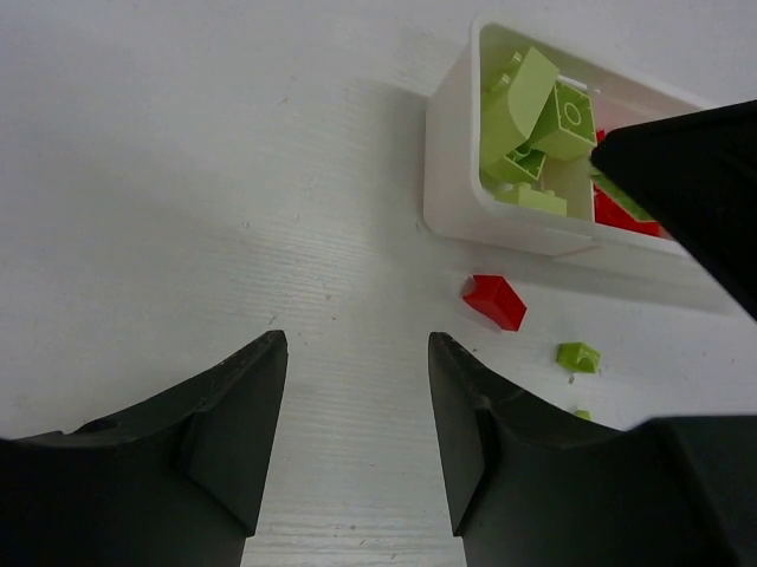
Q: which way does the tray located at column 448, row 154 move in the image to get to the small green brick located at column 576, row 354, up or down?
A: down
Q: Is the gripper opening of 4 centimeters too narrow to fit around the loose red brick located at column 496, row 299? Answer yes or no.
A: No
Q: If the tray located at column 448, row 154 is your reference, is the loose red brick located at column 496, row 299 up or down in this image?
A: down
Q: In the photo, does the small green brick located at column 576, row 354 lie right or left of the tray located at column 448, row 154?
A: right
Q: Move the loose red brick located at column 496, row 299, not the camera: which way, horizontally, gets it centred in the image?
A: left
